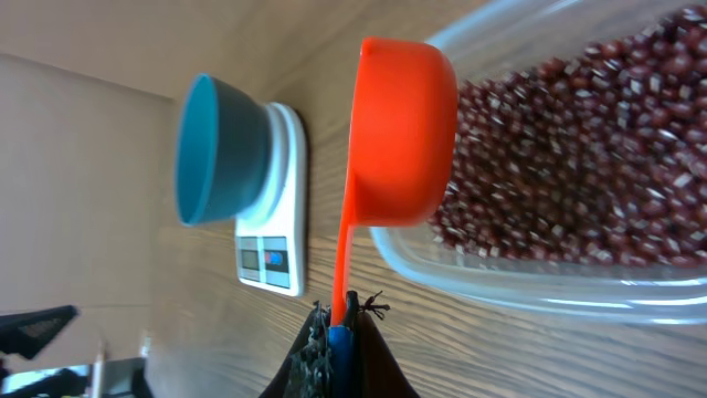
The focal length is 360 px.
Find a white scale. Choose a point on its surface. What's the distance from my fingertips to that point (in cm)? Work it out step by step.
Where the fingertips would meet: at (350, 329), depth ≈ 9.5 cm
White scale: at (271, 249), depth ≈ 40.2 cm
Forward = object depth - fingertip depth = 40.2 - 9.5 = 30.7 cm
Right of the fingertips ≈ -8.9 cm
Down from the fingertips ≈ 2.3 cm
Distance = sqrt(forward^2 + right^2 + down^2) = sqrt(30.7^2 + (-8.9)^2 + 2.3^2) = 32.0 cm
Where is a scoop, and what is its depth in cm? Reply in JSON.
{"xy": [403, 111], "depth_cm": 9.9}
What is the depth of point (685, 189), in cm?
12.5
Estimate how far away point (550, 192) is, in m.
0.164
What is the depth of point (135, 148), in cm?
103.6
